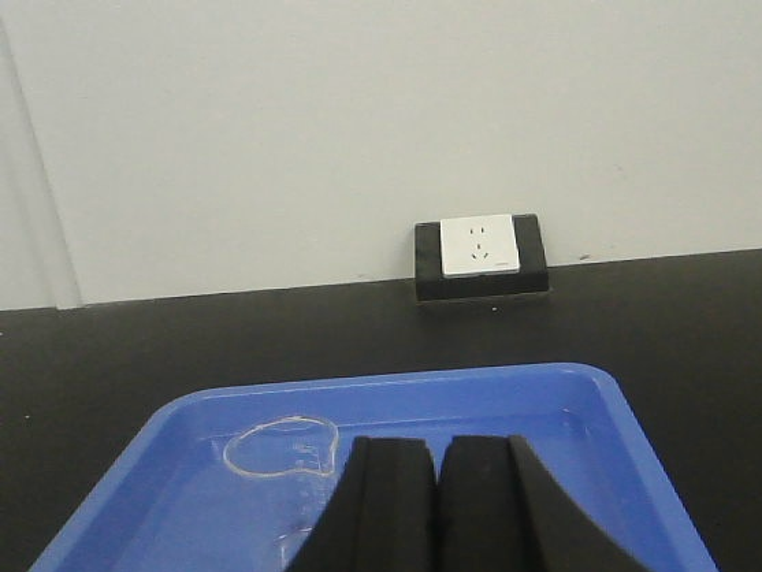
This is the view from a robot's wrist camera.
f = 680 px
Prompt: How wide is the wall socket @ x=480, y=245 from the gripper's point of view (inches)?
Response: 3.4 in.

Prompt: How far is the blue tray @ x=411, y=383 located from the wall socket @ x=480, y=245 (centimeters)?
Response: 30.6 cm.

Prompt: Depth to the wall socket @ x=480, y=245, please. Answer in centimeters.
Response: 77.0 cm.

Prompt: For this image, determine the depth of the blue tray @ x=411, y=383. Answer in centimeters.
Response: 50.1 cm.

